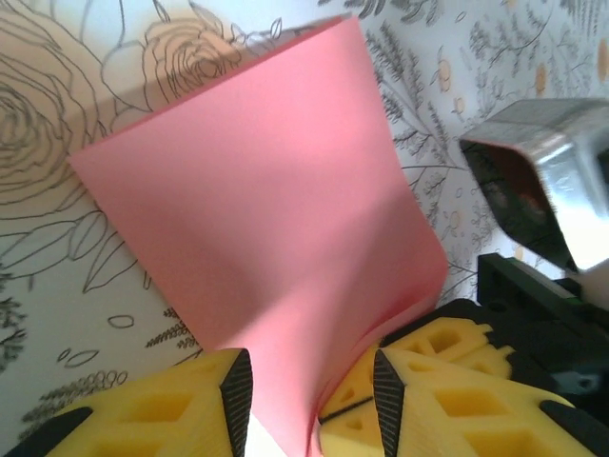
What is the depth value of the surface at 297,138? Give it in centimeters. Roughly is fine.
11 centimeters
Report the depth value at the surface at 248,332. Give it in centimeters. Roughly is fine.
11 centimeters
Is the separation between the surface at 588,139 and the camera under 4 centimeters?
no
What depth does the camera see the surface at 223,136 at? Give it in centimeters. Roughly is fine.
10 centimeters
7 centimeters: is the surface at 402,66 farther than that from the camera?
yes
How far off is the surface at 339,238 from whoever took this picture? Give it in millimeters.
128 millimeters
